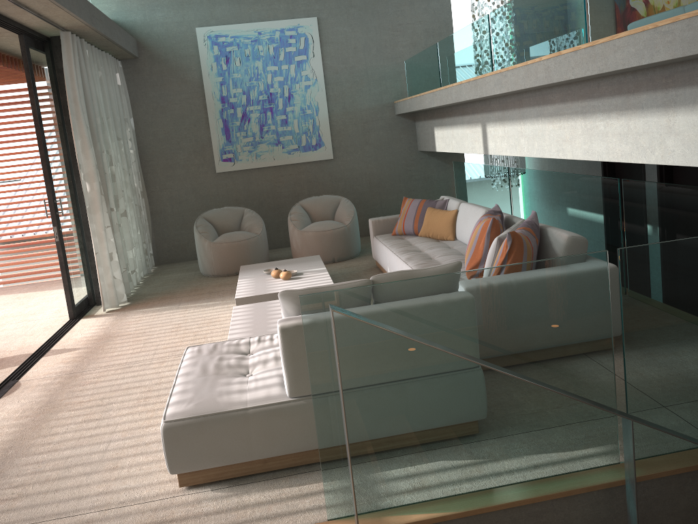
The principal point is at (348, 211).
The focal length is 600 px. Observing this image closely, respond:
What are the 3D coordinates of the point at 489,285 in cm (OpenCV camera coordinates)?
(59, 31, 252)

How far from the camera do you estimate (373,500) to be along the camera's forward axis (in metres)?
2.56

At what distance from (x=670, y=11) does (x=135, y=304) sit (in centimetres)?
568

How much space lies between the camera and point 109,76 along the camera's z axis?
7.53 m

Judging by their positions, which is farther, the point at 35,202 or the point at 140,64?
the point at 35,202

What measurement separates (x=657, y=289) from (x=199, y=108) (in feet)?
23.5

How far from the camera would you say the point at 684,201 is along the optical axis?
4166 mm

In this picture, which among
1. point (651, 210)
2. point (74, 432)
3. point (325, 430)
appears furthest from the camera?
point (651, 210)

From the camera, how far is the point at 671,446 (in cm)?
273

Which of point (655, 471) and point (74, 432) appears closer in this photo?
point (655, 471)

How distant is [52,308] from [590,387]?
20.5 ft

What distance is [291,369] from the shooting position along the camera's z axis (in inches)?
113

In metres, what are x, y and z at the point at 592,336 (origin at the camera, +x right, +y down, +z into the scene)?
(1.06, 0.54, 2.61)

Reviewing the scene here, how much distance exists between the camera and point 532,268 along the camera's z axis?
2.54 m

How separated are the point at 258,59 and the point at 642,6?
6083 millimetres

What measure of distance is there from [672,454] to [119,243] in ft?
19.3

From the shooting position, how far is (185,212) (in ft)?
28.7

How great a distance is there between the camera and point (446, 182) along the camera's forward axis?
927 centimetres

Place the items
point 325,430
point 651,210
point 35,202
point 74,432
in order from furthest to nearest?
1. point 35,202
2. point 651,210
3. point 74,432
4. point 325,430

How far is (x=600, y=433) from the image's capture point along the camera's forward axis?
267 centimetres

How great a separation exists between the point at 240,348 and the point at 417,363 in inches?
57.5

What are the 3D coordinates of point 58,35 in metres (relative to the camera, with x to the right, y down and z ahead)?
(-3.06, -1.85, 6.34)

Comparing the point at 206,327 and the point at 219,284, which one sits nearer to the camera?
the point at 206,327
